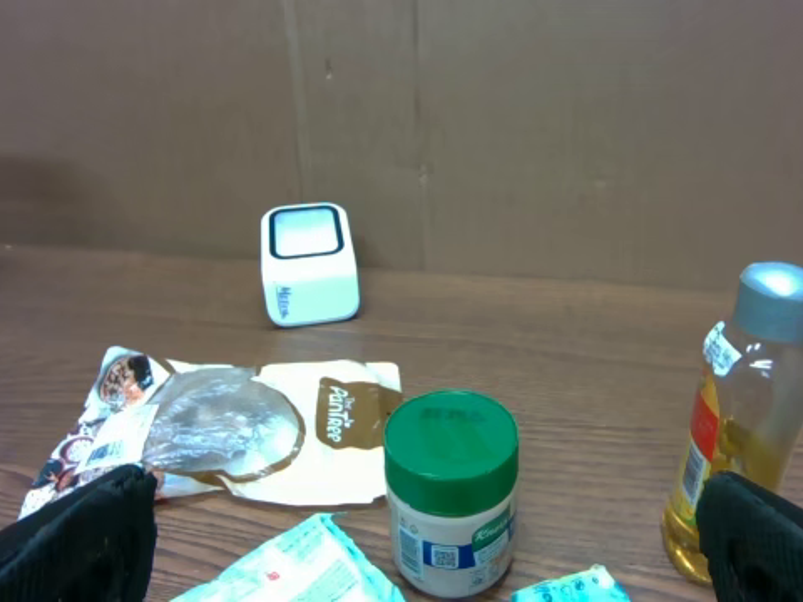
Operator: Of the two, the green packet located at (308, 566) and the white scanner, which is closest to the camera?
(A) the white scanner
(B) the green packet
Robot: (B)
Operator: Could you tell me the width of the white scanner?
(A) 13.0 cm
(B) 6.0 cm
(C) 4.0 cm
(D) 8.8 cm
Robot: (D)
